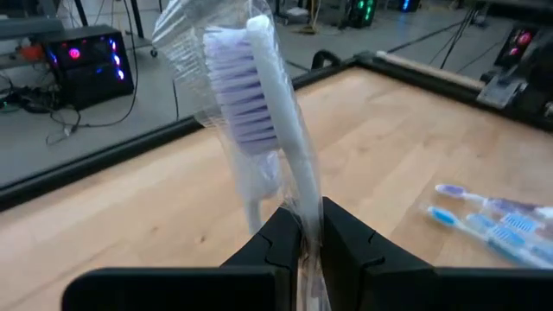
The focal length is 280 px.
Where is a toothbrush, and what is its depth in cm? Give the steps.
Pixel: (499, 238)
Edges: (486, 245), (497, 225)
Span in pixels = √((497 - 486)² + (245 - 225)²) = 23 px
Real span ≈ 2.5 cm
Depth = focal length × real span / span in pixels = 280 × 2.5 / 23 = 30.4 cm
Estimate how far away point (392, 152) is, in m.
0.422
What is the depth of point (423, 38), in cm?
447.3
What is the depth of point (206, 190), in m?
0.332
